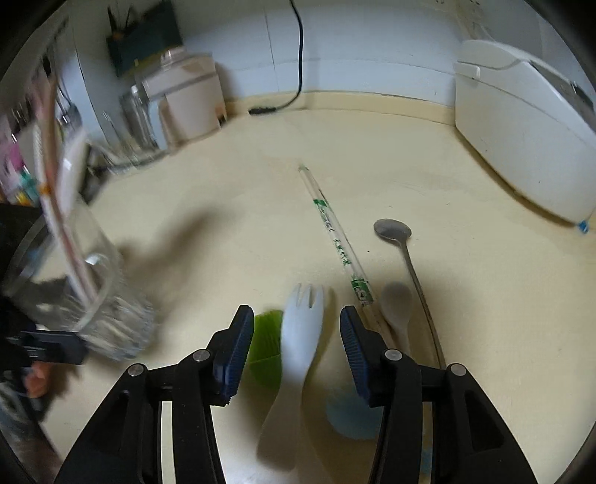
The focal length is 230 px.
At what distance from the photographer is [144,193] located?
29.9 centimetres

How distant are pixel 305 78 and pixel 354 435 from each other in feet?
1.87

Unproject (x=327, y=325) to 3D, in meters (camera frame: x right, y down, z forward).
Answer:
(0.020, 0.044, 0.138)

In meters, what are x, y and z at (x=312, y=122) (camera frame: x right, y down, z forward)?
(0.034, -0.246, 0.378)

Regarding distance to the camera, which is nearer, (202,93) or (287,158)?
(287,158)

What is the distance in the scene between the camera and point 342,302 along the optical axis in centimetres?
14.6

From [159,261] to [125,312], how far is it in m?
0.09

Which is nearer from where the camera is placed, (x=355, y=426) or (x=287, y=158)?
(x=355, y=426)

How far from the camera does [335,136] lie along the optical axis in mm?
325

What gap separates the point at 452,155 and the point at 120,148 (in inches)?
25.27

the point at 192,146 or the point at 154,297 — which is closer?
the point at 154,297

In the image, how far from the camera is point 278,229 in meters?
0.20

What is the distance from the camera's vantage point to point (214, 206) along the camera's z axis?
0.24 metres

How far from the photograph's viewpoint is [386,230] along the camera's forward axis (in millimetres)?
179

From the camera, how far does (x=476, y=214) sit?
0.18 metres

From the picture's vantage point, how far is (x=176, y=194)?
10.74 inches

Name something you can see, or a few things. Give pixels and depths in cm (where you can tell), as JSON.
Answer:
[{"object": "cream counter", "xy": [231, 208], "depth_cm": 23.0}, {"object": "white spork", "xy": [300, 328], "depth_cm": 12.7}, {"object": "white rice cooker", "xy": [522, 123]}, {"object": "metal spoon", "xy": [394, 231], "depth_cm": 17.6}, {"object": "small white spoon", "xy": [396, 305], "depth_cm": 13.0}, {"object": "black cable", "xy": [300, 68]}]

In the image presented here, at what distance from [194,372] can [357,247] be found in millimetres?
144
